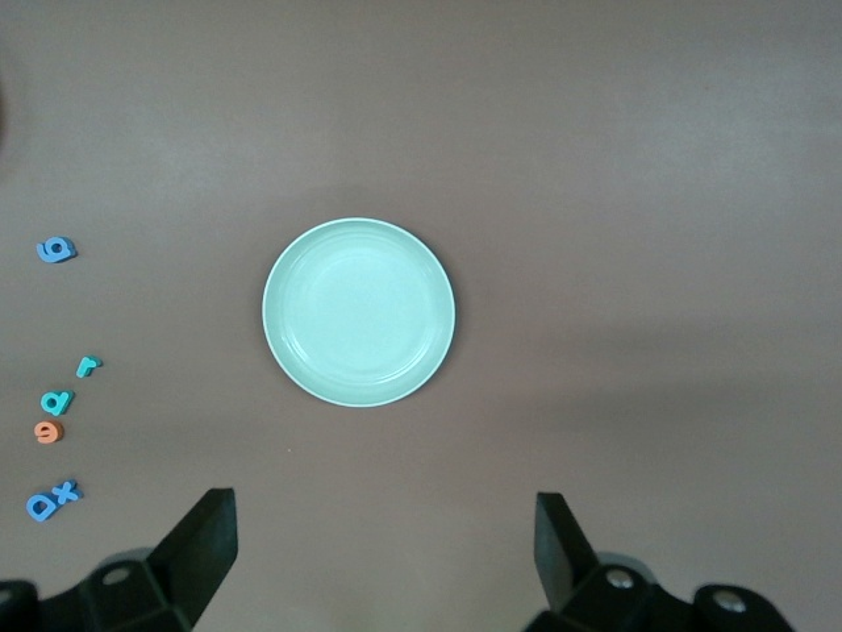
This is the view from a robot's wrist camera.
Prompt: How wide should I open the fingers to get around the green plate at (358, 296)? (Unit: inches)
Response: Something like 7.8 inches.

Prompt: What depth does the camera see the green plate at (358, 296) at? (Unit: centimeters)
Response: 54.3 centimeters, roughly.

